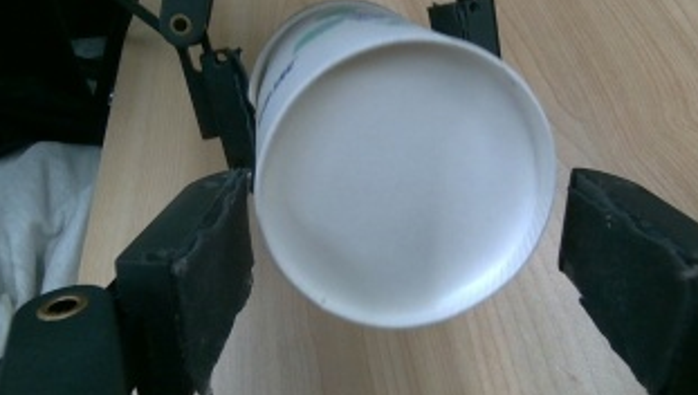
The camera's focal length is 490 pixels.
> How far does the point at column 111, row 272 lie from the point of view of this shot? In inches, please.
9.5 in
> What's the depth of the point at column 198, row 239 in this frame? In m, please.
0.075 m
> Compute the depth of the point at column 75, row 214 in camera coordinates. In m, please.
0.275 m
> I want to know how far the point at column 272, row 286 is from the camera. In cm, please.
21.8 cm
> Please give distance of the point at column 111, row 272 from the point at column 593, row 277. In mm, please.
223 mm
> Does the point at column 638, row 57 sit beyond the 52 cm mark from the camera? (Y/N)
N
